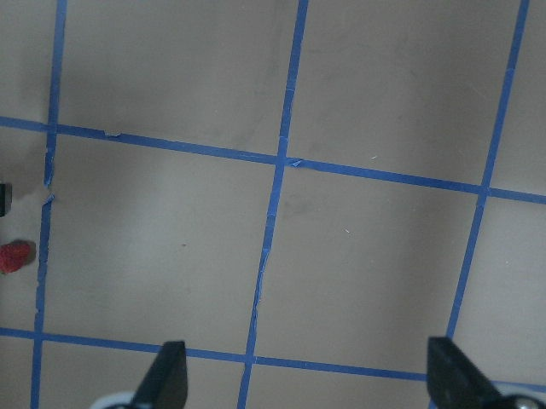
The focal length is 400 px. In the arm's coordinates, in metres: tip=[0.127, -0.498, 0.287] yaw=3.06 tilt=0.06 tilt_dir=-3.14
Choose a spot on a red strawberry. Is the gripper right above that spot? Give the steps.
Red strawberry: at (14, 255)
Going straight down, the gripper lands at: (271, 231)
Error right in the image ≈ -0.274 m
Error up in the image ≈ -0.013 m
Image right, in the arm's axes = (cos(yaw), sin(yaw)) = (cos(3.06), sin(3.06)) = (-0.997, 0.082)
Image up, in the arm's axes = (-sin(yaw), cos(yaw)) = (-0.082, -0.997)
Move = error right × image right + error up × image up = -0.274 × (-0.997, 0.082) + (-0.013) × (-0.082, -0.997) = (0.274, -0.010) m
Target = tip + move = (0.127, -0.498) + (0.274, -0.010) = (0.401, -0.508) m
Length of the move = √(0.274² + (-0.010)²) = 0.274 m
Lined up (within 0.02 m)? 0.274 ≥ 0.02, so no
